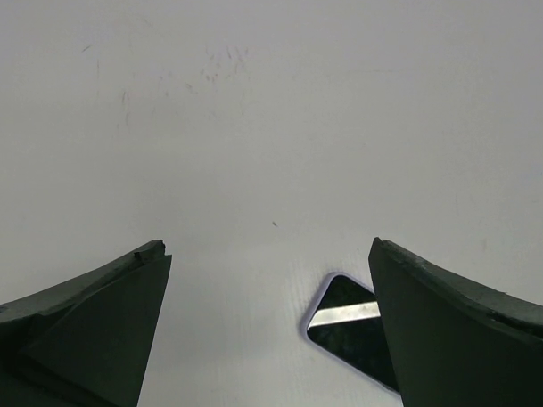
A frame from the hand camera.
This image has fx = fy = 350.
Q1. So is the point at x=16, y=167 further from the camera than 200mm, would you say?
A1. Yes.

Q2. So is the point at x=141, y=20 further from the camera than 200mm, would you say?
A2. Yes.

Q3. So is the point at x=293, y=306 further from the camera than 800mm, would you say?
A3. No.

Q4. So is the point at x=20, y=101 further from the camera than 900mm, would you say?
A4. No.

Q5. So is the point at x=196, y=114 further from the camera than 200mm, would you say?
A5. Yes.

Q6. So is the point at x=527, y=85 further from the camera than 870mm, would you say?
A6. No.

